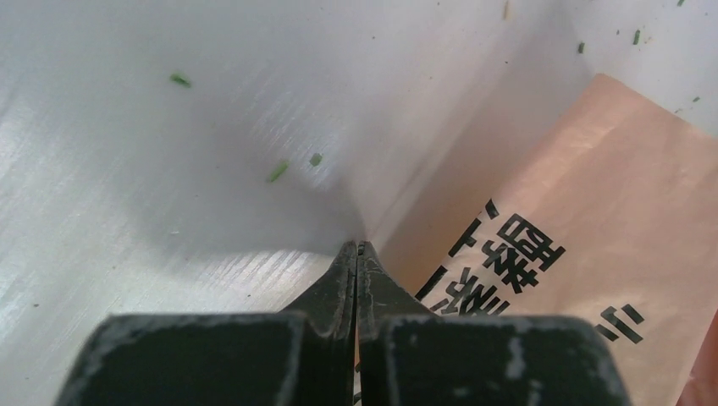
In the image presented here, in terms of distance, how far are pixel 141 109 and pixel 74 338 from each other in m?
0.08

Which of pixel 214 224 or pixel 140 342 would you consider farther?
pixel 214 224

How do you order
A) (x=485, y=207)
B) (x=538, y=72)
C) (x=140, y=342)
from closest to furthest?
(x=140, y=342) < (x=485, y=207) < (x=538, y=72)

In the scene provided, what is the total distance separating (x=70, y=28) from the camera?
0.08m

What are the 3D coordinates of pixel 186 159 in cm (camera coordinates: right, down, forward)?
(-4.9, -1.3, 10.2)

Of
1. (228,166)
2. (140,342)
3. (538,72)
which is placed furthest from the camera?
(538,72)

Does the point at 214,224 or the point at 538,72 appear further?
the point at 538,72

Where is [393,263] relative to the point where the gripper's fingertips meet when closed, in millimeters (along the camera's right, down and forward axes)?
(17, 10, 23)

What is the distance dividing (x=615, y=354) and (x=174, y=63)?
0.529 feet

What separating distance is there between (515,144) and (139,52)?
15.3 cm

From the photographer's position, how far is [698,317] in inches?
4.32

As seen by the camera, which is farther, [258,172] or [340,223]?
[340,223]

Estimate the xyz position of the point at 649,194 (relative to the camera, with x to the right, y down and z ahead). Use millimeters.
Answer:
(90, -3, 112)

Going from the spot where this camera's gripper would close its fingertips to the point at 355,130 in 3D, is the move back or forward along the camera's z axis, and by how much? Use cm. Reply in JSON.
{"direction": "back", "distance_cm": 2.5}

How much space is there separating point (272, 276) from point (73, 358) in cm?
6.6

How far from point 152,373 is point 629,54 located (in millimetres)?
233

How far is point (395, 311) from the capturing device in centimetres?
7.9

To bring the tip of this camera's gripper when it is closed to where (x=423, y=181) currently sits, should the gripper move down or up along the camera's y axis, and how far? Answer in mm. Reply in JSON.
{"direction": "up", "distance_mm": 28}

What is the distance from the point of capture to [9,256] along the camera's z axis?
0.302 ft

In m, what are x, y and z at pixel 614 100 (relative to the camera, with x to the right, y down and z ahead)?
(0.080, -0.033, 0.114)

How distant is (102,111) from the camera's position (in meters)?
0.09

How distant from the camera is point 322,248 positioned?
14.5 centimetres

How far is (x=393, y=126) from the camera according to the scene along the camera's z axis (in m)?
0.13

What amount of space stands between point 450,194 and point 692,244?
0.278 ft

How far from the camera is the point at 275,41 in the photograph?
9.8 cm

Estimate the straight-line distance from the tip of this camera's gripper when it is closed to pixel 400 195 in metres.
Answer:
0.03

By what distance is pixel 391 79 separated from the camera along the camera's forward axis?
0.397 feet
